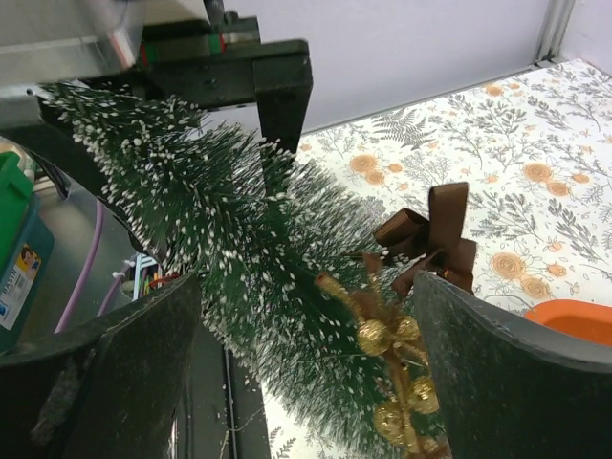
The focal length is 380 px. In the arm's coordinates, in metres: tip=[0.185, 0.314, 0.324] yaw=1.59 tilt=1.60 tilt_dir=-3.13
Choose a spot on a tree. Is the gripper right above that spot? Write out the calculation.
Tree: at (187, 184)
Going straight down, the gripper lands at: (359, 454)
Offset right in the picture ~ -0.044 m
Offset up in the picture ~ 0.035 m
Picture right, in the arm's axes = (cos(yaw), sin(yaw)) = (cos(1.59), sin(1.59)) = (-0.019, 1.000)
Picture up, in the arm's axes = (-sin(yaw), cos(yaw)) = (-1.000, -0.019)
Move = offset right * picture right + offset up * picture up = -0.044 * (-0.019, 1.000) + 0.035 * (-1.000, -0.019) = (-0.034, -0.045) m
Target = tip + move = (0.185, 0.314) + (-0.034, -0.045) = (0.151, 0.269) m
Length of the move = sqrt((-0.034)**2 + (-0.045)**2) = 0.056 m
Lined up (within 0.02 m)? 0.056 >= 0.02, so no
